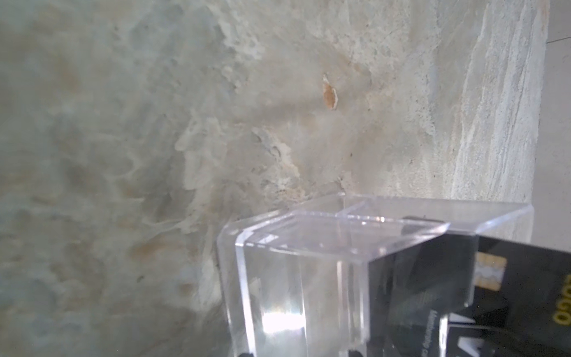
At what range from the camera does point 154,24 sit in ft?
0.263

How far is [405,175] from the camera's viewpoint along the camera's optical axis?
6.30 inches

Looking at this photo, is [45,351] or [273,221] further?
[273,221]

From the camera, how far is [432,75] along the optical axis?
0.172 meters

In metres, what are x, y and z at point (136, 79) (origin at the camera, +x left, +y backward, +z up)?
(0.039, -0.078, 0.024)

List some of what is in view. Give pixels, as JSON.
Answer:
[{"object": "black card", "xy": [535, 287]}, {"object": "clear plastic box", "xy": [291, 287]}]

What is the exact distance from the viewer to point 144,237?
79 mm

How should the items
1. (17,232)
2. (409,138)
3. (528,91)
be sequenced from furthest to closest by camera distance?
1. (528,91)
2. (409,138)
3. (17,232)

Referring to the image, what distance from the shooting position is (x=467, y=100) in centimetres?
20.4

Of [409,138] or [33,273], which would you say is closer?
[33,273]

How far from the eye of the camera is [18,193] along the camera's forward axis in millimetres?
64

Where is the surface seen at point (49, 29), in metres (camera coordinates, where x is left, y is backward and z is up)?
(0.052, -0.068, 0.031)

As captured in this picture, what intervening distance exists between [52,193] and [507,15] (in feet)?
1.076

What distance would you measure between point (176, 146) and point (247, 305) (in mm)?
57

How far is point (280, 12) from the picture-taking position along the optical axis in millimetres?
104

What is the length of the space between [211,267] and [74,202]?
0.133 feet

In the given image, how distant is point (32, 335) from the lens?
0.065 metres

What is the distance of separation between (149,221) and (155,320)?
0.028m
